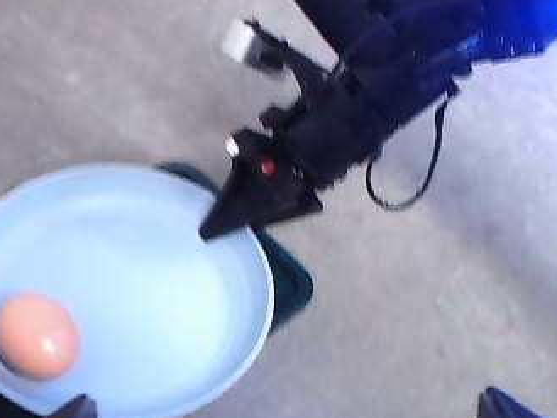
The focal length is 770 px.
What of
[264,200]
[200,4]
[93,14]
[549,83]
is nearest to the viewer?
[264,200]

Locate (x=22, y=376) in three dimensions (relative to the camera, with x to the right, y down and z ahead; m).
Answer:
(-0.150, 0.099, 0.456)

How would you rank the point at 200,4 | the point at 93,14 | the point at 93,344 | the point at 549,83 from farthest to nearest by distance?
the point at 549,83, the point at 200,4, the point at 93,14, the point at 93,344

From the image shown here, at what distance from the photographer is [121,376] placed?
492 millimetres

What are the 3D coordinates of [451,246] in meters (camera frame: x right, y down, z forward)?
(0.150, 0.032, 0.662)

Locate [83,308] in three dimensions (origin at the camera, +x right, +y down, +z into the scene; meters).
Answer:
(-0.131, 0.067, 0.520)

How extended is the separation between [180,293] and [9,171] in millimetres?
164

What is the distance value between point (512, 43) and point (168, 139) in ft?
1.054

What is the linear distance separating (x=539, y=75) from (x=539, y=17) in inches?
20.68

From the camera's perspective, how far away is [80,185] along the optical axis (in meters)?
0.571

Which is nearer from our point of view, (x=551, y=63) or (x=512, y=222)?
(x=512, y=222)

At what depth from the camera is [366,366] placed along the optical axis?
1.809 feet

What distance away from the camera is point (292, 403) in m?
0.515

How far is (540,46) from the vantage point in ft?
1.395

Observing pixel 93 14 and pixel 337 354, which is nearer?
pixel 337 354

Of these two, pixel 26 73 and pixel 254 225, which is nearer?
pixel 254 225

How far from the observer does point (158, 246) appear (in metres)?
0.572

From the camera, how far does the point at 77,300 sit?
52.3 centimetres

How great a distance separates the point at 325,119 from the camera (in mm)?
506

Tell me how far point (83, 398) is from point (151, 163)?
0.519 metres

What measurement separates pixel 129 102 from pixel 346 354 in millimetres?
295

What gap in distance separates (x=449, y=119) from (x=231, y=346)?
390mm

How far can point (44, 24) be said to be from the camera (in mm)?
718
